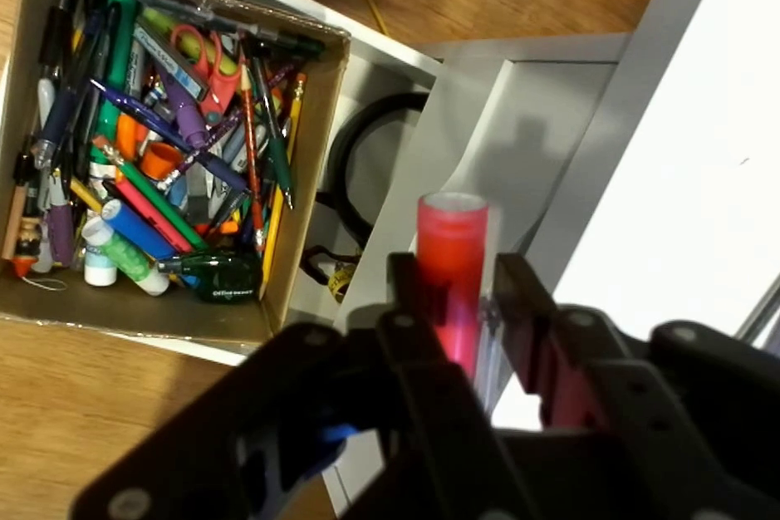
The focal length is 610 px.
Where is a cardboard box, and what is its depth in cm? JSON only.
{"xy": [119, 309], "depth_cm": 45.5}
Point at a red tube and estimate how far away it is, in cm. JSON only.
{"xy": [454, 211], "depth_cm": 15.6}
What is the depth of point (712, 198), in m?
0.293
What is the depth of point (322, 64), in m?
0.445
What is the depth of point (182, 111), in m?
0.429
